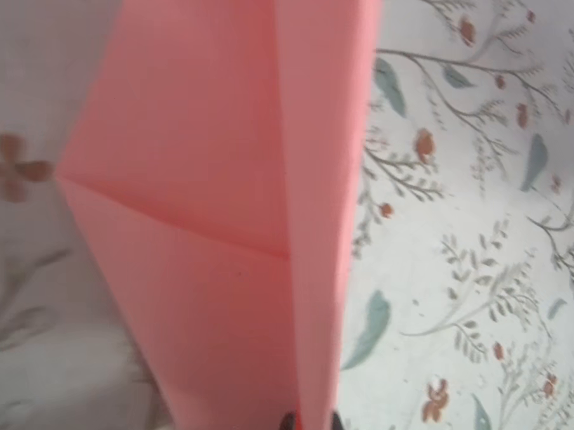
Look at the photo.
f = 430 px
Operator: What is the distance between the camera and point (501, 1)?
Robot: 183 mm.
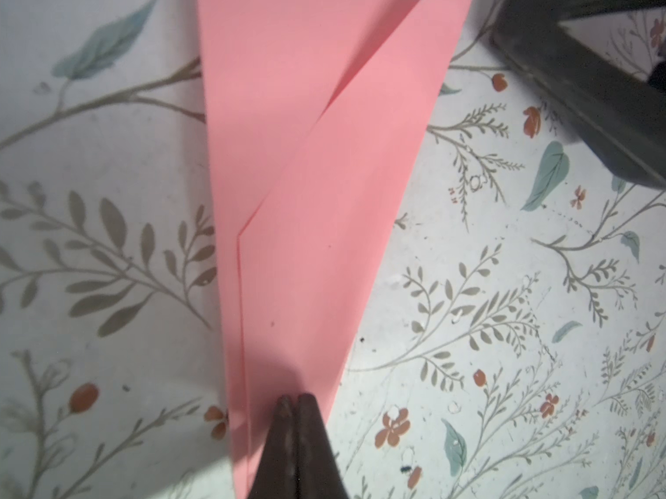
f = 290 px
Operator: What is the distance between the camera and point (639, 196)?
Robot: 180 mm.
